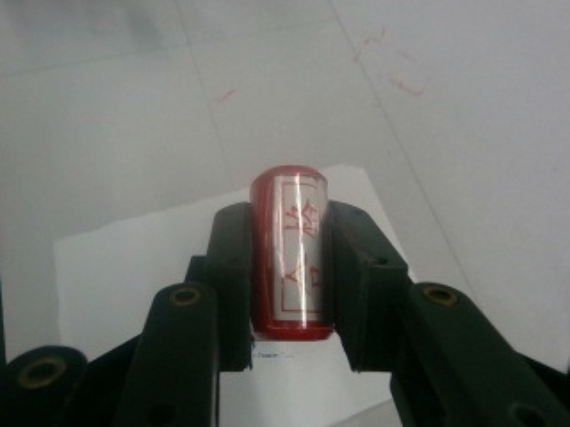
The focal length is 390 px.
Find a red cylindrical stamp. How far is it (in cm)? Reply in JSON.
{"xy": [293, 314], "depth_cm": 8.7}
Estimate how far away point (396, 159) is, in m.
0.198
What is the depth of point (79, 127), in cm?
19.2
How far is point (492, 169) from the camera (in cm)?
20.0
